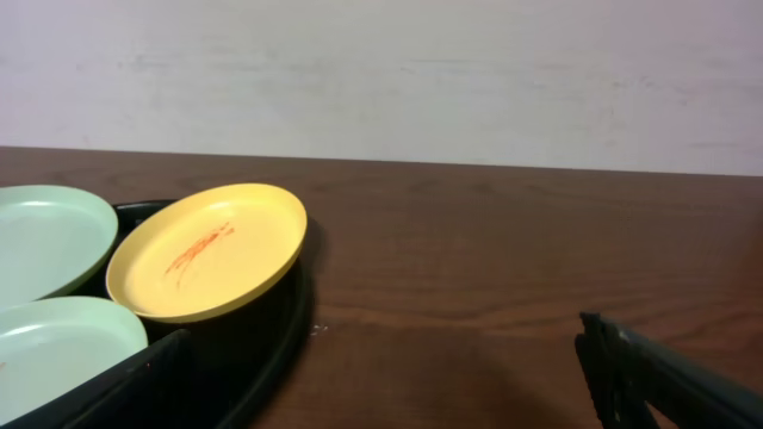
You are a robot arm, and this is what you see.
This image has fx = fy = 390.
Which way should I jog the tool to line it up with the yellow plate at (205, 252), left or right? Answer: Left
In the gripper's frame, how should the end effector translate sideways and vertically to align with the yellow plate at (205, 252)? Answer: 17.1 cm left; 12.1 cm down
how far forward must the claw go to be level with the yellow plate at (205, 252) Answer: Roughly 25.5 cm
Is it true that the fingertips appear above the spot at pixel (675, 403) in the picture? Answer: Yes
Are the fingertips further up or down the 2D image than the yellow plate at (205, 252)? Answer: Down
